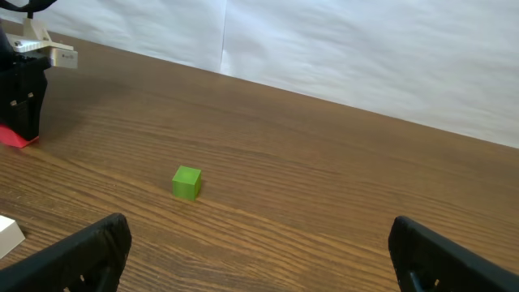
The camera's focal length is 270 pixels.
### Taking error as where the robot ended minus where it should be, in image x increasing rightward: if it should be at the green cube at (188, 177) but ended at the white cube at (11, 235), is the error negative or positive?
negative

### Would pushing the green cube at (188, 177) to the right, as seen from the camera, move it toward the white cube at (11, 235)?
no

